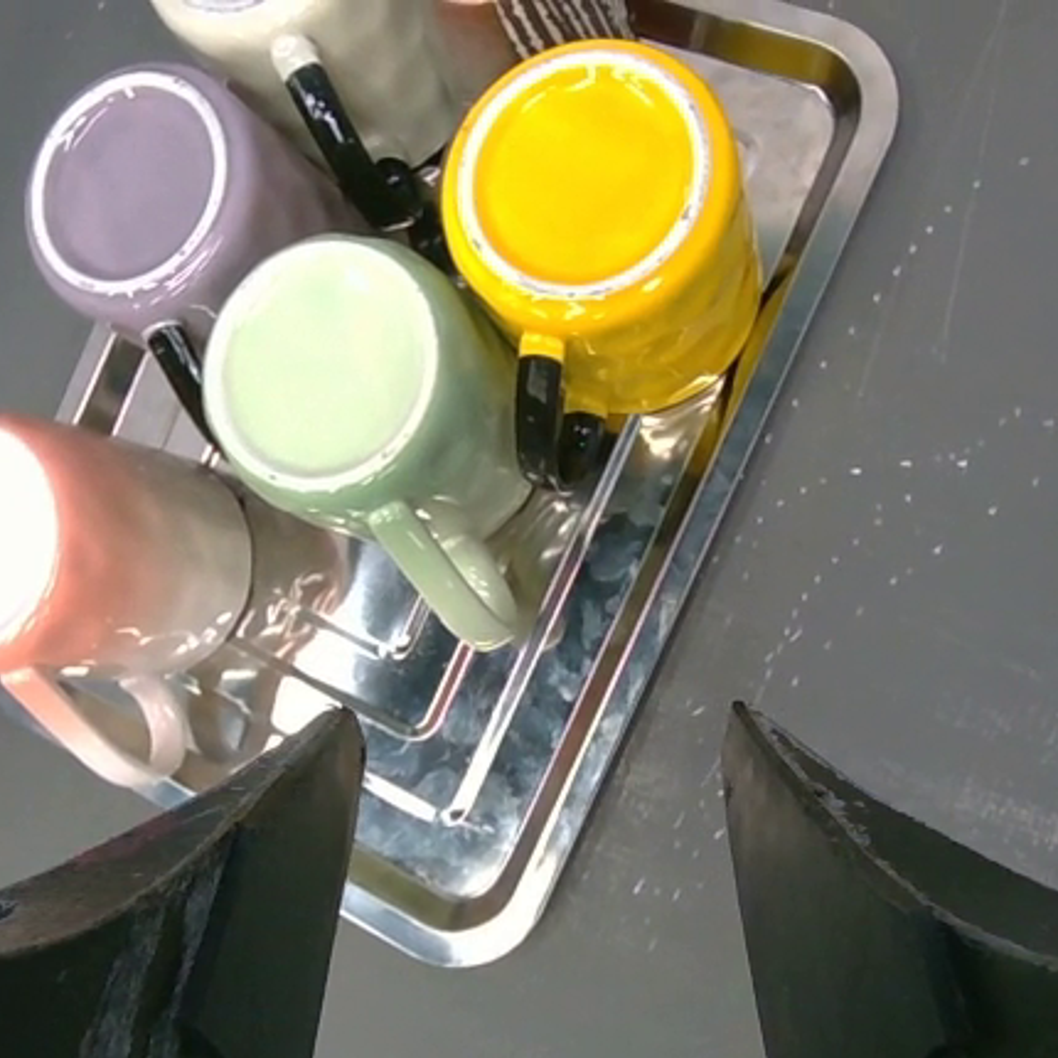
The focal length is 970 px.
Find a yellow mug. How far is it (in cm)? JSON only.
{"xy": [596, 210], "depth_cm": 25.7}
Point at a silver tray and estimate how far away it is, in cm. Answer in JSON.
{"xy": [493, 744], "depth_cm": 34.1}
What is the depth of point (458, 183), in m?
0.264
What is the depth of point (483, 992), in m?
0.337
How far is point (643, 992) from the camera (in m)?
0.324
